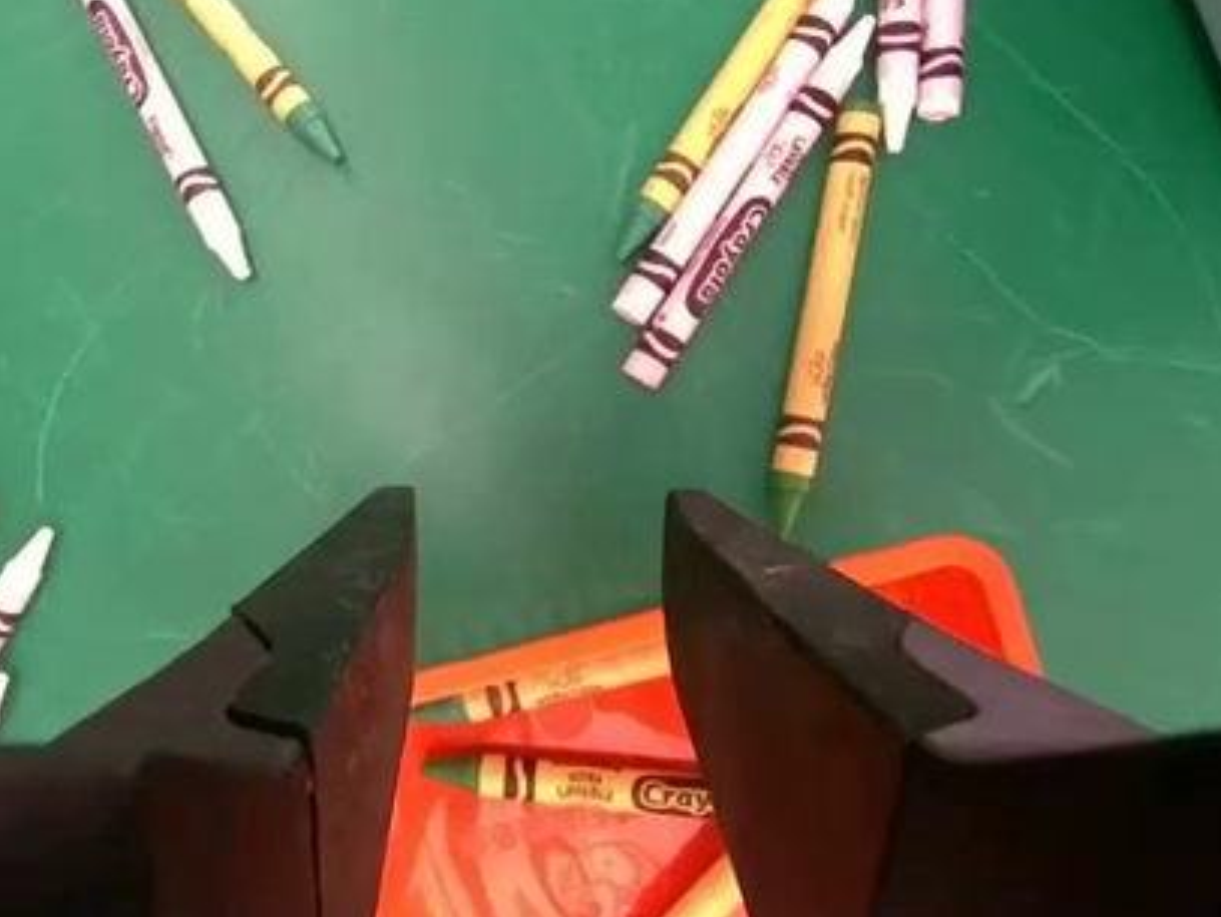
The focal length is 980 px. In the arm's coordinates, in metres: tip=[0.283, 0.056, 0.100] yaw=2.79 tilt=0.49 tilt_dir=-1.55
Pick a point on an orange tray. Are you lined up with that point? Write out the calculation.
Orange tray: pixel (533, 867)
Going straight down, the gripper lands at: (609, 509)
Error right in the image ≈ -0.017 m
Error up in the image ≈ -0.075 m
Image right, in the arm's axes = (cos(yaw), sin(yaw)) = (cos(2.79), sin(2.79)) = (-0.939, 0.344)
Image up, in the arm's axes = (-sin(yaw), cos(yaw)) = (-0.344, -0.939)
Move = error right · image right + error up · image up = -0.017 · (-0.939, 0.344) + (-0.075) · (-0.344, -0.939) = (0.042, 0.065) m
Goal = tip + move = (0.283, 0.056) + (0.042, 0.065) = (0.325, 0.121) m
Length of the move = √(0.042² + 0.065²) = 0.077 m
Lined up (within 0.02 m)? 0.077 ≥ 0.02, so no
